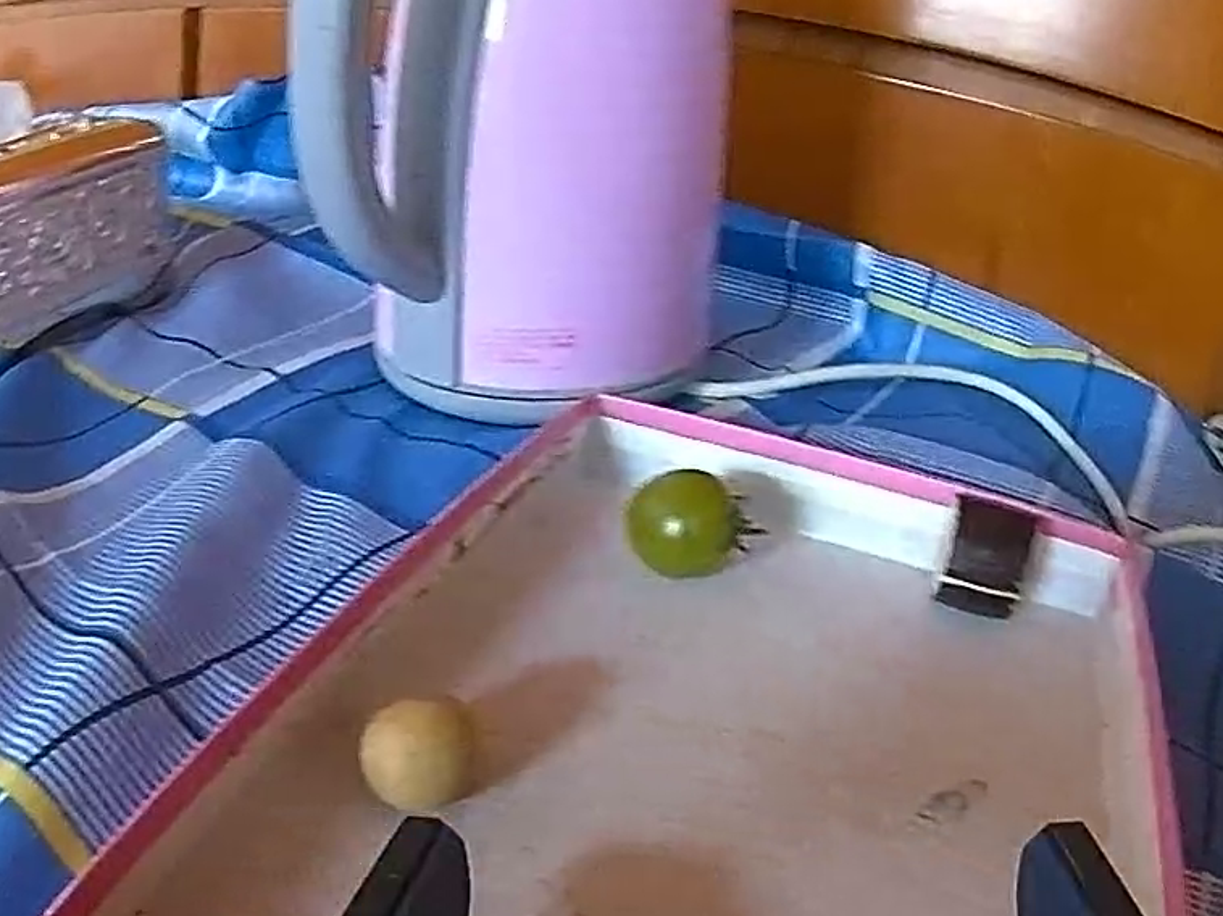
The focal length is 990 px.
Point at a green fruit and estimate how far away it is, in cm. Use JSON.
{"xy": [681, 526], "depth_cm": 28.0}
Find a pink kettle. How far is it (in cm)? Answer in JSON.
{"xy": [528, 205], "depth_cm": 32.5}
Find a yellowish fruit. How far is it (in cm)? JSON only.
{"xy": [412, 752], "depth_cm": 19.3}
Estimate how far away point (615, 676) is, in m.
0.255
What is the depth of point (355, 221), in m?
0.291
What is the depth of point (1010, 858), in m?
0.222
